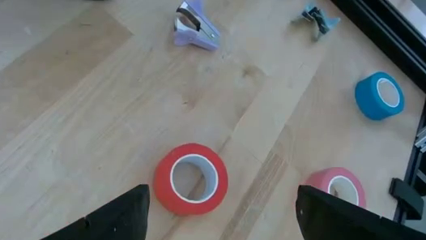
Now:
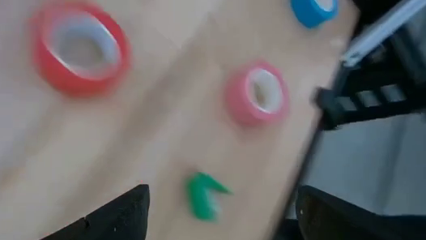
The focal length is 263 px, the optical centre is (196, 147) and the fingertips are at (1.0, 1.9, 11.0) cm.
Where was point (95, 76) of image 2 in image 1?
[199, 199]
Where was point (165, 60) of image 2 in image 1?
[253, 174]
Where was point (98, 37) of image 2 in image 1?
[204, 170]
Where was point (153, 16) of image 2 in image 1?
[240, 137]
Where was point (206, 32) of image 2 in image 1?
[282, 142]
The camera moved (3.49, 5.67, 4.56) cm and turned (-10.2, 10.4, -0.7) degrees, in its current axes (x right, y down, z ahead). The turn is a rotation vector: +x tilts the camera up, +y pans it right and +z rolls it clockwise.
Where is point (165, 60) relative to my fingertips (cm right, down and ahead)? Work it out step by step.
Match in image 1: (253, 174)
Lens distortion: small
With the camera's turn undone = (253, 174) rotated by (10.2, -10.4, 0.7) degrees = (204, 127)
Disparity in y = 127 - 60 = 67 px
Pixels from centre = 127 - 147 = -20 px
Depth = (focal length * move down - pixels from centre * move ahead) / disparity = (263 * 5.67 - (-20) * 4.56) / 67 = (1491.21 - (-91.2)) / 67 = 1582.41 / 67 = 23.6 cm
Right of the camera = (x - centre x) * depth / focal length = (165 - 196) * 23.6 / 263 = -2.8 cm
Down from the camera = (y - centre y) * depth / focal length = (60 - 147) * 23.6 / 263 = -7.8 cm
Offset = (right, down, depth) - fingertips = (-2.8, -7.8, 23.6) - (1.0, 1.9, 11.0) = (-3.8, -9.7, 12.6) cm
Between the fingers? no
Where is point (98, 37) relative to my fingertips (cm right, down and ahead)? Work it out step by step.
Match in image 1: (204, 170)
Lens distortion: small
With the camera's turn undone = (204, 170) rotated by (10.2, -10.4, 0.7) degrees = (156, 123)
Disparity in y = 123 - 37 = 86 px
Pixels from centre = 123 - 147 = -24 px
Depth = (focal length * move down - pixels from centre * move ahead) / disparity = (263 * 5.67 - (-24) * 4.56) / 86 = (1491.21 - (-109.44)) / 86 = 1600.65 / 86 = 18.6 cm
Right of the camera = (x - centre x) * depth / focal length = (98 - 196) * 18.6 / 263 = -6.9 cm
Down from the camera = (y - centre y) * depth / focal length = (37 - 147) * 18.6 / 263 = -7.8 cm
Offset = (right, down, depth) - fingertips = (-6.9, -7.8, 18.6) - (1.0, 1.9, 11.0) = (-7.9, -9.7, 7.6) cm
Between the fingers? no
